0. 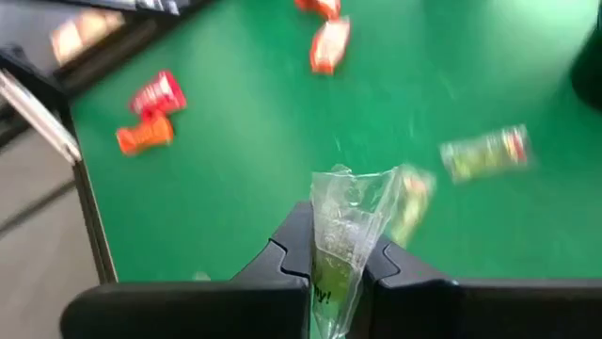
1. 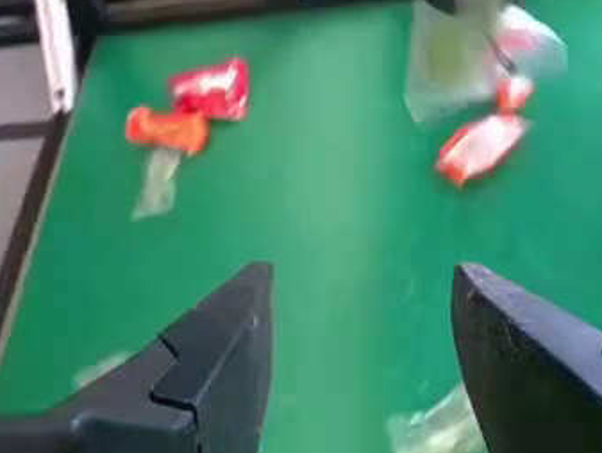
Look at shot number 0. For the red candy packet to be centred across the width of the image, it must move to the right.
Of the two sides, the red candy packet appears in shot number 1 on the right.
